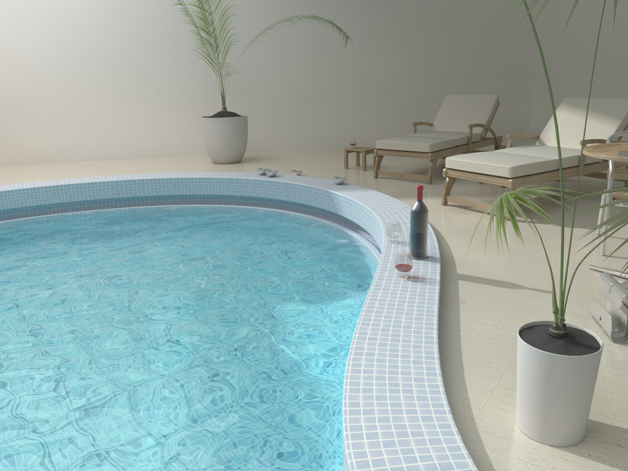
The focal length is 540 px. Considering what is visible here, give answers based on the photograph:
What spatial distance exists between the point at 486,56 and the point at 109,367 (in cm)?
832

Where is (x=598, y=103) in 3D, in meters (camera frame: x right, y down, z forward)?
(2.70, -1.25, 5.16)

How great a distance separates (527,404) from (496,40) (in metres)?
8.60

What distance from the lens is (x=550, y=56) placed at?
8.92m

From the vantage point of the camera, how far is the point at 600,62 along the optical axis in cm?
782

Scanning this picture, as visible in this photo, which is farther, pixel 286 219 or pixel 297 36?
pixel 297 36

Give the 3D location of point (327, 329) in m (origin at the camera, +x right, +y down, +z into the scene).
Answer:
(0.08, 0.54, 3.12)

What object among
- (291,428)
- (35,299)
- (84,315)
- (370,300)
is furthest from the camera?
(35,299)

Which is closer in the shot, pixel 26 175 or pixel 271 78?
pixel 26 175

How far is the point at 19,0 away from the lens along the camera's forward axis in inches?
297

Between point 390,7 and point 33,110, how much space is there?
564 cm

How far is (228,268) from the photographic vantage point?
4.16 meters

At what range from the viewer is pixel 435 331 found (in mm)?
2309

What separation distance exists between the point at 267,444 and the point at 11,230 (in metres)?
4.46

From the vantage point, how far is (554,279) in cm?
306

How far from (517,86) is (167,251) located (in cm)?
723

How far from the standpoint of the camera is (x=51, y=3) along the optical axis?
764 cm

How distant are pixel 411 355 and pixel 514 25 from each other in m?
8.53

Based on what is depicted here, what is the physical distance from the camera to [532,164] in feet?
14.1

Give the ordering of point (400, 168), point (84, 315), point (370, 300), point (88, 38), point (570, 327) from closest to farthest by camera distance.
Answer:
point (570, 327) → point (370, 300) → point (84, 315) → point (400, 168) → point (88, 38)

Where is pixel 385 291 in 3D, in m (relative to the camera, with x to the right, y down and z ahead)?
(0.36, 0.28, 2.76)

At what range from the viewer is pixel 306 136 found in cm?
886

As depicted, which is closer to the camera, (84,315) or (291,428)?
(291,428)
